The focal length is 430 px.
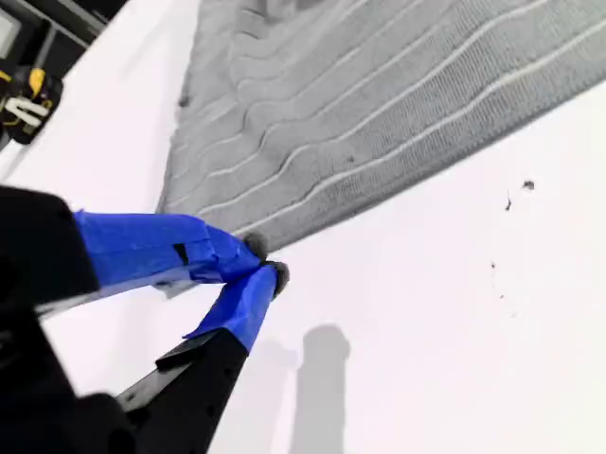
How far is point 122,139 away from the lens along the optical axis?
17.61 inches

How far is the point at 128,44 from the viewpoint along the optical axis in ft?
1.998

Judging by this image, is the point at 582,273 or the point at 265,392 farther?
the point at 265,392

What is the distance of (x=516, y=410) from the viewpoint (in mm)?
118

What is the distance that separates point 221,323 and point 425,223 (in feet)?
0.289

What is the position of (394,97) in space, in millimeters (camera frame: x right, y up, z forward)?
(41, 59, 196)

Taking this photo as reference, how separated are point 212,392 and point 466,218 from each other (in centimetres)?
10.4

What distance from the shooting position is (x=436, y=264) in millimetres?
150

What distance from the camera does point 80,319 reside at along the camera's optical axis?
0.329 metres

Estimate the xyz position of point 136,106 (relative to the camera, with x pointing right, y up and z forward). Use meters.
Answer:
(-0.181, 0.129, 0.460)

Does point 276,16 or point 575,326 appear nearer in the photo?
point 575,326

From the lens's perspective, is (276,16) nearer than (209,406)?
No

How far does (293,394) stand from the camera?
0.550 feet

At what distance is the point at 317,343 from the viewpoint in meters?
0.170

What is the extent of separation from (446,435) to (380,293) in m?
0.052

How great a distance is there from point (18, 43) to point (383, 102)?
376.9cm

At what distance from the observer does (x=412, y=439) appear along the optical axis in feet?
0.436
